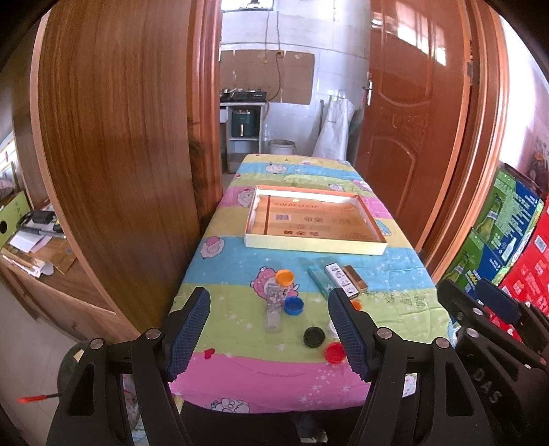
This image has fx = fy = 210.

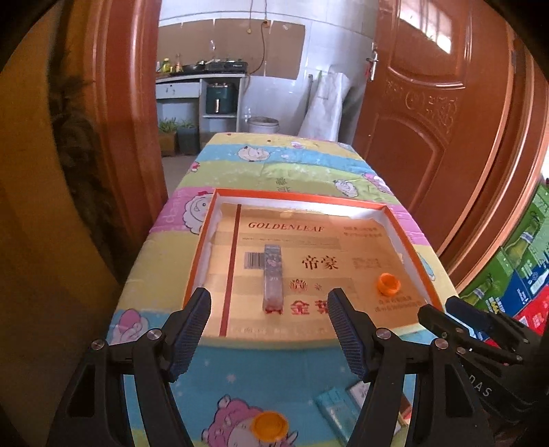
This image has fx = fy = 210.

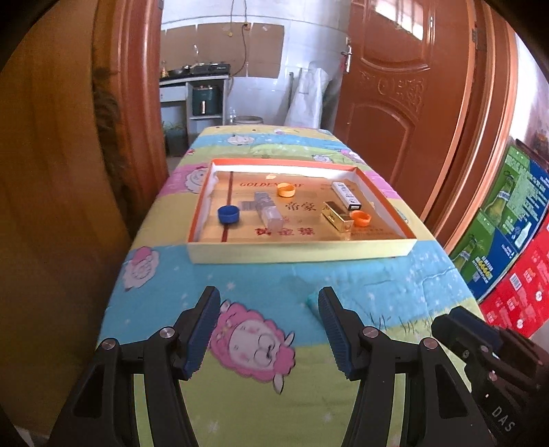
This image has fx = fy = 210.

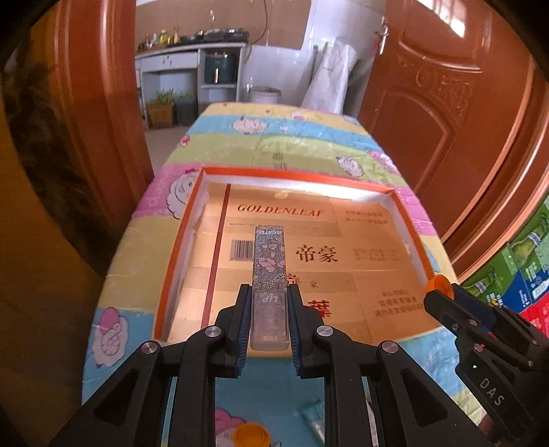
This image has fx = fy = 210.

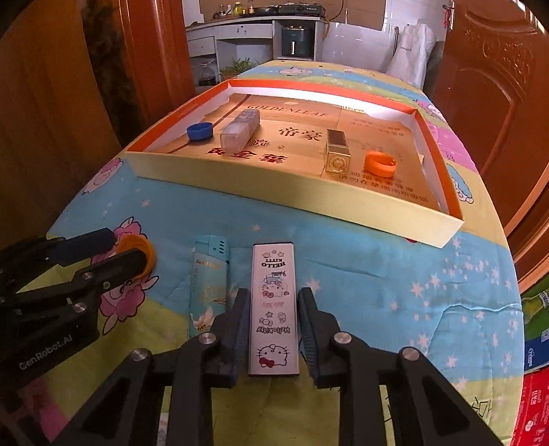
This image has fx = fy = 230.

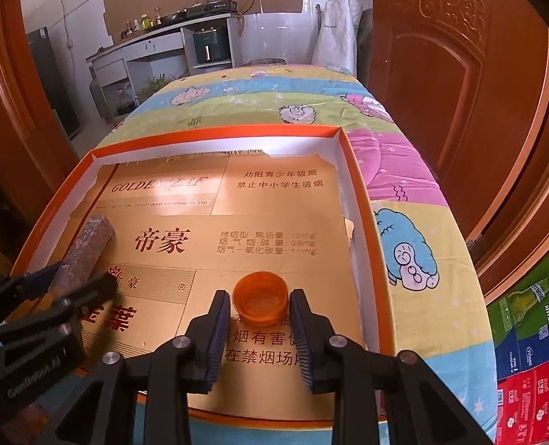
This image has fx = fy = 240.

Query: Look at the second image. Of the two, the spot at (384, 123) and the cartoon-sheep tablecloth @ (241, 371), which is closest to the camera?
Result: The cartoon-sheep tablecloth @ (241, 371).
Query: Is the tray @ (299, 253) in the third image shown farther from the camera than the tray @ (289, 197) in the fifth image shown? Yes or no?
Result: Yes.
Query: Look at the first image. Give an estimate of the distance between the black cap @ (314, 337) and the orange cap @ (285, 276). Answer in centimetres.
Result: Approx. 12.2 centimetres.
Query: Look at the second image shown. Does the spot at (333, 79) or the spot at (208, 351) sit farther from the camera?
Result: The spot at (333, 79).
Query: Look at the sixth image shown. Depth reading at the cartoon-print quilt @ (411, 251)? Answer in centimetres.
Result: Approx. 15.7 centimetres.
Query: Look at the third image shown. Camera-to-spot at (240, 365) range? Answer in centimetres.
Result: Approx. 15.4 centimetres.
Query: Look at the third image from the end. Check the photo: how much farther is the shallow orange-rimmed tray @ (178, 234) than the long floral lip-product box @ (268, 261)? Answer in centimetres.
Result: Approx. 7.7 centimetres.
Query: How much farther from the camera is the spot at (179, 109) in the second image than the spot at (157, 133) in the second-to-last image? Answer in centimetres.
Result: 138.3 centimetres.
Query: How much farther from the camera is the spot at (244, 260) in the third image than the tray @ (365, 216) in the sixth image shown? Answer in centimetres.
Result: 8.7 centimetres.
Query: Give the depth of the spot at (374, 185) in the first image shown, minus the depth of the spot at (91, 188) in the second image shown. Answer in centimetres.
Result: 99.7 centimetres.
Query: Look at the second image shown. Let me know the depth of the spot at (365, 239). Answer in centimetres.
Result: Approx. 31.3 centimetres.
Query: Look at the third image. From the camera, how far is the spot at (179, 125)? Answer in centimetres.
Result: Approx. 169.3 centimetres.
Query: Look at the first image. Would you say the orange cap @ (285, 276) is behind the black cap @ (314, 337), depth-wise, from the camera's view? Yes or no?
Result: Yes.
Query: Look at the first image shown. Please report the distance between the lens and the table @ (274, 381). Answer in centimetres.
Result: Approx. 22.1 centimetres.
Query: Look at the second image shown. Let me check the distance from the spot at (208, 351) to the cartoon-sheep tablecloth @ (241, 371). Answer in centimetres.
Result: Approx. 3.6 centimetres.
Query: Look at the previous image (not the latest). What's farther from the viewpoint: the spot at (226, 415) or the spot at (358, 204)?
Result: The spot at (358, 204).
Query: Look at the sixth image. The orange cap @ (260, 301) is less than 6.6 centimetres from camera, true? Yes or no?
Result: No.
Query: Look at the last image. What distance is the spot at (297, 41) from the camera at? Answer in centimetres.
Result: Approx. 156.5 centimetres.
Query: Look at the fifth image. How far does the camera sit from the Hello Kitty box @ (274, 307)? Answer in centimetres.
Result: Approx. 11.2 centimetres.
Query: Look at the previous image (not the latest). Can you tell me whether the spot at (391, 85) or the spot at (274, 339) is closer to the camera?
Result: The spot at (274, 339).
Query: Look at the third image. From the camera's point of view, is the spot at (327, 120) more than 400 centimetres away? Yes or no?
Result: No.
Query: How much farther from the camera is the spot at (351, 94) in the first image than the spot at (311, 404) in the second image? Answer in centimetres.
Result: 183.1 centimetres.
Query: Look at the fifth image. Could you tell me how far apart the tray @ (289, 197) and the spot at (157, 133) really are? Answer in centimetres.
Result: Approx. 17.7 centimetres.
